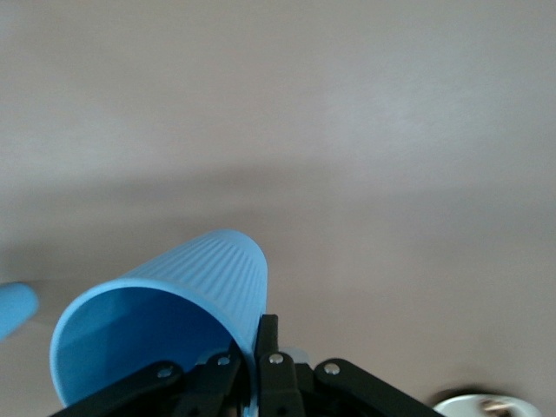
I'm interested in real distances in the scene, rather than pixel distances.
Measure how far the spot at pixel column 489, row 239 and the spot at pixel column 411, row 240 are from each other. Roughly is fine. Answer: I get 91 mm.
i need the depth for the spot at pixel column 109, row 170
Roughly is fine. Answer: It's roughly 431 mm from the lens.
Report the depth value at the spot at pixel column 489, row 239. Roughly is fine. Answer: Roughly 399 mm from the viewpoint.
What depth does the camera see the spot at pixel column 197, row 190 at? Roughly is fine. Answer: It's about 425 mm away.
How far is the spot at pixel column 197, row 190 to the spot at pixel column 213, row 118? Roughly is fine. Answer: It's about 91 mm.
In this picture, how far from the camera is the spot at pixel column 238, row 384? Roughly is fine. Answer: 113 mm, roughly.
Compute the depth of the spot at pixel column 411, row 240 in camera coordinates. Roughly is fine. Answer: About 409 mm from the camera.
